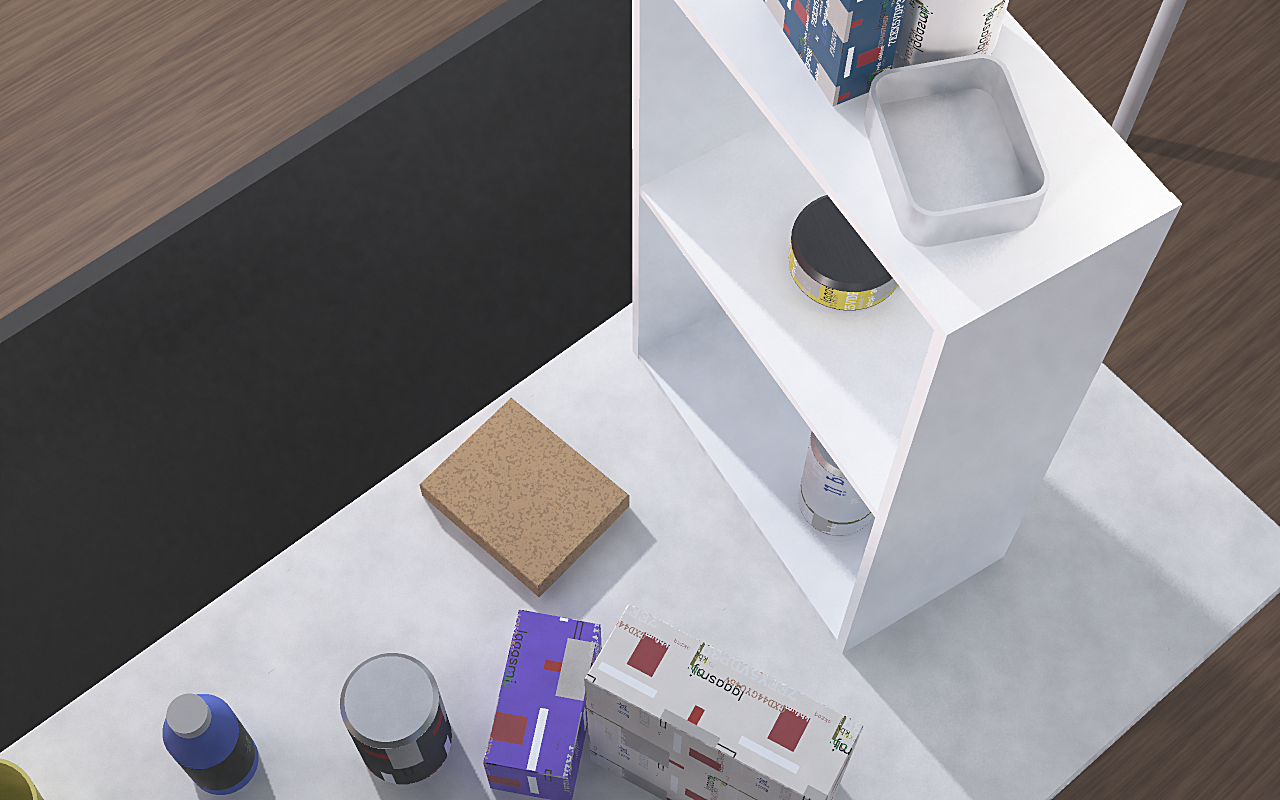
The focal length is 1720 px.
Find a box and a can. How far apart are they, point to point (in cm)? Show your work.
Box: pixel (542, 707), depth: about 131.3 cm
Can: pixel (396, 718), depth: about 127.4 cm
Offset across the image: about 10.6 cm
Depth offset = 131.3 - 127.4 = 3.9 cm
Distance = sqrt(offset across the image^2 + depth offset^2) = sqrt(10.6^2 + 3.9^2) = 11.3 cm
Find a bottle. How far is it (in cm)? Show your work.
Pixel: (210, 743)
Opposite edges: (180, 764), (239, 720)
Apparent span = sqrt((239 - 180)^2 + (764 - 720)^2) = 74 px
Physical span: about 5.3 cm
Depth = focal length * physical span / apparent span = 1720 * 5.3 / 74 = 123.2 cm
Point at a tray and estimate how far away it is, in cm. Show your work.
Pixel: (955, 150)
Opposite edges: (927, 63), (985, 236)
Apparent span = sqrt((985 - 927)^2 + (236 - 63)^2) = 182 px
Physical span: about 10.9 cm
Depth = focal length * physical span / apparent span = 1720 * 10.9 / 182 = 103.0 cm
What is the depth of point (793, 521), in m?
1.457
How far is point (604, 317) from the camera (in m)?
2.159
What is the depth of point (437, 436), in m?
2.083
